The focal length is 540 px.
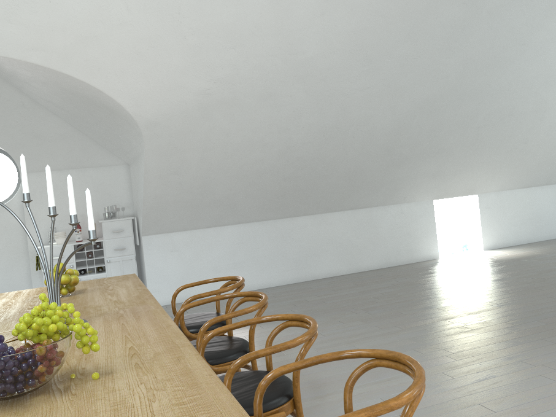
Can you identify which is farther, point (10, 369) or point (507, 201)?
point (507, 201)

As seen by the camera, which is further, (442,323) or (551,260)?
(551,260)

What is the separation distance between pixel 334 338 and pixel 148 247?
10.2ft

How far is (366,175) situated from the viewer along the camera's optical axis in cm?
725

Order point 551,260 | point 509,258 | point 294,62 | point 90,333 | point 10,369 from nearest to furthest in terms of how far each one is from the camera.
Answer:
1. point 10,369
2. point 90,333
3. point 294,62
4. point 551,260
5. point 509,258

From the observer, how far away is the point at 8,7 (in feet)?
13.0

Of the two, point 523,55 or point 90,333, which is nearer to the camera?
point 90,333

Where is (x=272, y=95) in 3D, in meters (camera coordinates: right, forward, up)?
(-0.05, 5.51, 1.15)

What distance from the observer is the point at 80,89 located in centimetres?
502

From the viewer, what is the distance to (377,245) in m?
8.01

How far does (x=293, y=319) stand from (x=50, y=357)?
1.26 m

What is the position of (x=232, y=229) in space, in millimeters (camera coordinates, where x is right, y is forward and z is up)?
(-610, 7278, -285)

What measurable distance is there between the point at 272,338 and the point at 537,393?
166 centimetres

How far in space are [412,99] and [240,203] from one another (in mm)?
2455

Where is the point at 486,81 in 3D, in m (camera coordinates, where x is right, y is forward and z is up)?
(2.46, 6.34, 1.49)

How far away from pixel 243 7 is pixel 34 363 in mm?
3722

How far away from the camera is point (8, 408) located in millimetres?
1531

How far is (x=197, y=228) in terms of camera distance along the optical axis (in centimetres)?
709

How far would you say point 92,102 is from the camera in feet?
17.6

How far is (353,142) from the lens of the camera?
6549 mm

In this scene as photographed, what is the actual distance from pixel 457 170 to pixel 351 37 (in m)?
3.43

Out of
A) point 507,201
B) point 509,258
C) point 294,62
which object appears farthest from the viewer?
point 507,201

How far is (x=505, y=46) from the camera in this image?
5923 millimetres
